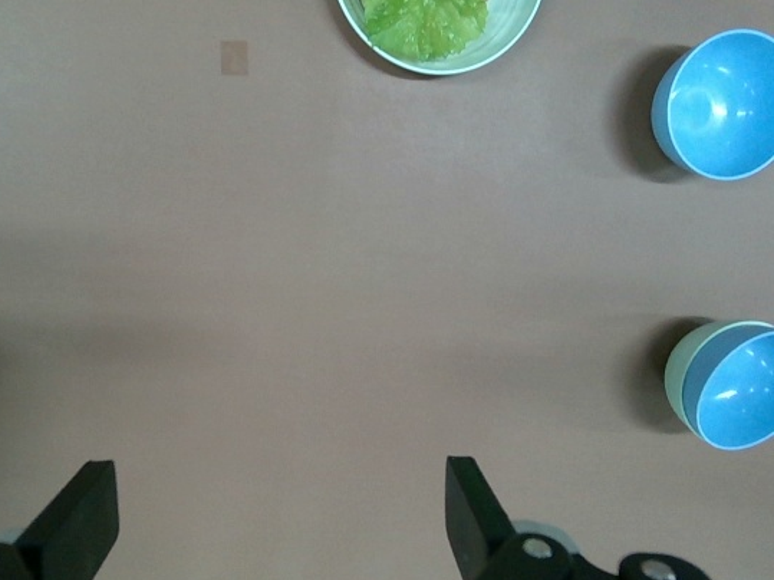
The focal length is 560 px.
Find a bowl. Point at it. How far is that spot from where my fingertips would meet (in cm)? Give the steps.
Where the fingertips would meet: at (284, 469), depth ≈ 16.4 cm
Bowl: at (714, 95), depth ≈ 54.1 cm
Forward = object depth - fingertip depth = 54.1 - 16.4 = 37.7 cm
Right of the fingertips ≈ 39.8 cm
Down from the fingertips ≈ -22.2 cm
Straight-line distance = √(forward² + right² + down²) = √(37.7² + 39.8² + (-22.2)²) = 59.1 cm
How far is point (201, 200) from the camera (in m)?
0.513
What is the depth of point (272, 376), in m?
0.550
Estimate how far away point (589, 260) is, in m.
0.569
